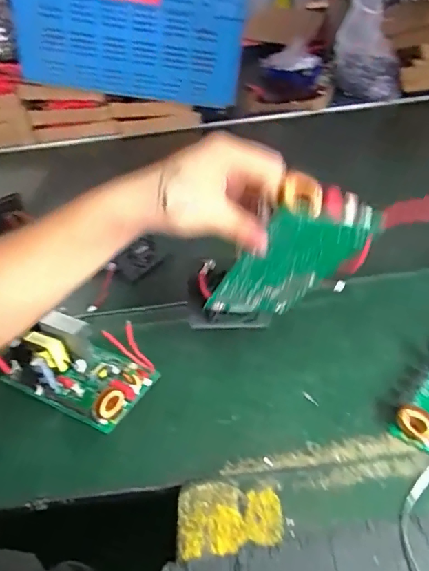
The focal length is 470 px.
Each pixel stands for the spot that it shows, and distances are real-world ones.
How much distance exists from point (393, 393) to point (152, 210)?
1.077 feet

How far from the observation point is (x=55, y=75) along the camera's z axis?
127.9cm

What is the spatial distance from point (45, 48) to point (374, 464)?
125.0 cm

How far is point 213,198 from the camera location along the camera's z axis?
1.206 ft

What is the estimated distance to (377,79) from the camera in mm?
1281

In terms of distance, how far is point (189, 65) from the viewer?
1.211 meters

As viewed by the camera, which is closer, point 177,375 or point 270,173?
point 270,173

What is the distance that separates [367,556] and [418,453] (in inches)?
4.56

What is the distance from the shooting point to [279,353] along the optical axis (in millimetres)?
586

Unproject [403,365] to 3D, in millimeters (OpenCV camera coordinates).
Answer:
(222, 94, 524)

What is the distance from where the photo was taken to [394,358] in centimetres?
53.7

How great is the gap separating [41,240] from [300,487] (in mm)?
323

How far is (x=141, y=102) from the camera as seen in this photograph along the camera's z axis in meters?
1.291

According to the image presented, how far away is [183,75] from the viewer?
122.7 centimetres

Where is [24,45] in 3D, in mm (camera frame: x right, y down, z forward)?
(-482, -618, 1257)

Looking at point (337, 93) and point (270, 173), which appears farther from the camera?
point (337, 93)

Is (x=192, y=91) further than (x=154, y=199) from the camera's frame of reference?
Yes

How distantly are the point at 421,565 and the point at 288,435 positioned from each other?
16.7cm

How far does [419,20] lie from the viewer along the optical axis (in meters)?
1.133

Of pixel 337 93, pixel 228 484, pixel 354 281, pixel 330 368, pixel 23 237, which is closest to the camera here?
pixel 23 237

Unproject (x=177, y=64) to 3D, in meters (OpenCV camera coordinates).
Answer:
(-0.090, -0.565, 1.214)

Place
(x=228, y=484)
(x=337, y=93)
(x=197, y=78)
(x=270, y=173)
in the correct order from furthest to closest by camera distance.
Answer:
(x=337, y=93) → (x=197, y=78) → (x=228, y=484) → (x=270, y=173)

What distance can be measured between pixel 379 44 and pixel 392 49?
0.138 feet
